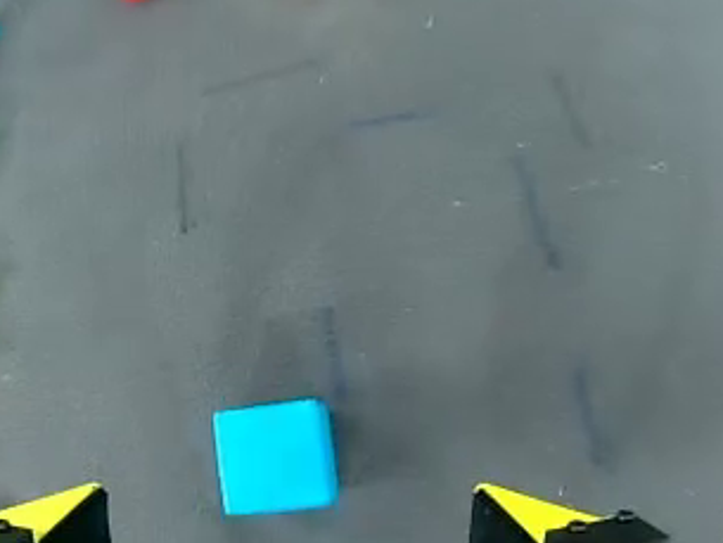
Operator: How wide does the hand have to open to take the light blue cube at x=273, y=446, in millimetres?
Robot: About 32 mm across.
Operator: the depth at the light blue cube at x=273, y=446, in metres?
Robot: The camera is 0.136 m from the light blue cube at x=273, y=446.
